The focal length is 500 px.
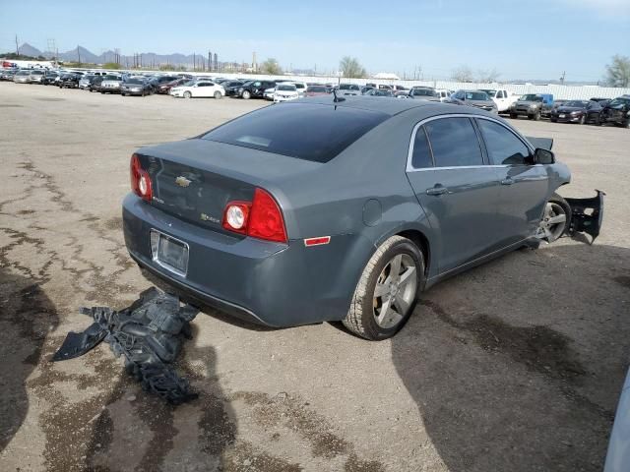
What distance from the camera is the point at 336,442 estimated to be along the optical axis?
8.23 feet

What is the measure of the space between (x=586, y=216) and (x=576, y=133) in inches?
758

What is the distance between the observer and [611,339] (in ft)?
12.1

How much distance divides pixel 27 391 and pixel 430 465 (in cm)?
219

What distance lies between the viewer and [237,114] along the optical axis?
877 inches

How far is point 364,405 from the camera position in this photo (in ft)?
9.21

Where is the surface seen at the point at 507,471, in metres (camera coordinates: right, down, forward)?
(0.90, 1.10, 2.36)

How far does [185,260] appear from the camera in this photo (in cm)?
301

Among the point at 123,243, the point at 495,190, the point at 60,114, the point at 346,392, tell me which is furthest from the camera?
the point at 60,114

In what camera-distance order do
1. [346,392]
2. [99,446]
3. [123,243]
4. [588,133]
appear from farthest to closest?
[588,133]
[123,243]
[346,392]
[99,446]

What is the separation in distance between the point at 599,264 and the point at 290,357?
3739mm

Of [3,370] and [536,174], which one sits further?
[536,174]

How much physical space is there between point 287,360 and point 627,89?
59.4m

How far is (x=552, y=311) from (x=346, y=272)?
212 cm

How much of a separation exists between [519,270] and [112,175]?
263 inches

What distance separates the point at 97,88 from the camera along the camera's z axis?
3756 centimetres

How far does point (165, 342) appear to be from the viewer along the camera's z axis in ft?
10.3

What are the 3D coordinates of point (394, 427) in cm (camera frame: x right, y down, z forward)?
(42, 101, 264)

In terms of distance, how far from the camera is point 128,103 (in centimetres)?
2755

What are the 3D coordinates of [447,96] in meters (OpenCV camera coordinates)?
(8.58, -9.03, 32.62)

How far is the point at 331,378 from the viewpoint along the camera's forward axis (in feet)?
10.0

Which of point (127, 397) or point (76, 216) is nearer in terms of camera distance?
point (127, 397)

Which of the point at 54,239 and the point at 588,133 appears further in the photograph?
the point at 588,133
